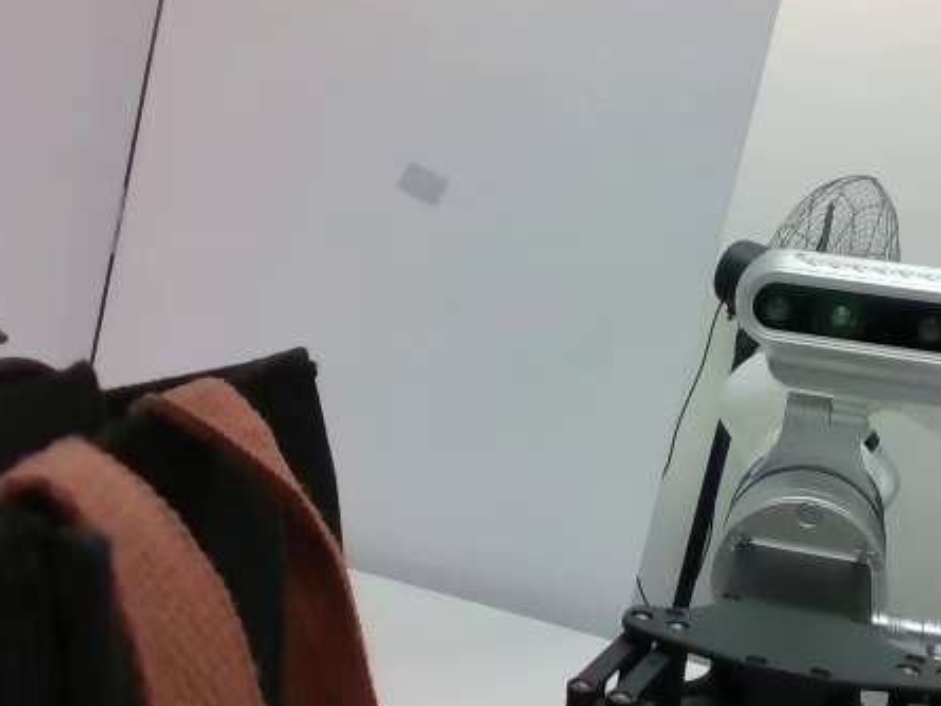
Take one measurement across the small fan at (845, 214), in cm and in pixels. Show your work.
Actual span ≈ 16.6 cm
Edges: (793, 209), (896, 220)
Apparent span = √((896 − 793)² + (220 − 209)²) = 104 px
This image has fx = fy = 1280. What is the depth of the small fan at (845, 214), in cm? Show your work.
Depth = focal length × actual span ÷ apparent span = 1280 × 16.6 ÷ 104 = 204.3 cm
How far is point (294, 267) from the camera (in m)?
0.859
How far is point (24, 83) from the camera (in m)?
0.735
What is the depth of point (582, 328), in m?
0.851
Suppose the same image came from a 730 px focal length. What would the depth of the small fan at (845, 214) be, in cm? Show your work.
Depth = focal length × actual span ÷ apparent span = 730 × 16.6 ÷ 104 = 116.5 cm
